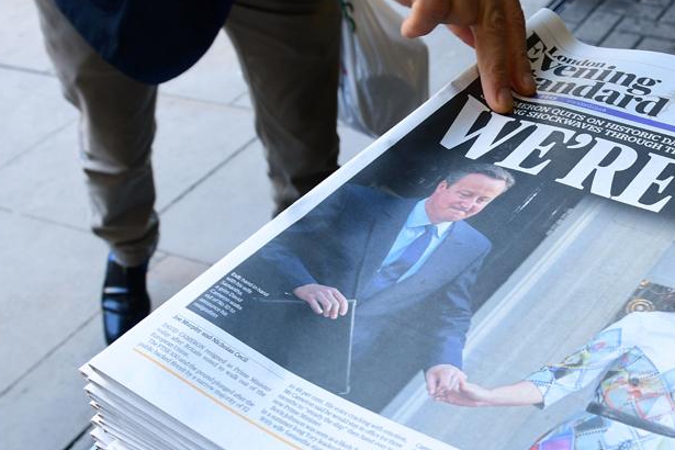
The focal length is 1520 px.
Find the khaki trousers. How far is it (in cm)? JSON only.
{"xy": [272, 75], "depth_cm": 261.1}
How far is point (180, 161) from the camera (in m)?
3.54
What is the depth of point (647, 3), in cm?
398.7
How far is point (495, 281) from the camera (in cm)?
165.4
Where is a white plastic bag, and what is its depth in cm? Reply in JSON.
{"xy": [375, 56], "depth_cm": 267.0}
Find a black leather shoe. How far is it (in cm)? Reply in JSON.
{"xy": [123, 299], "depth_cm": 288.5}
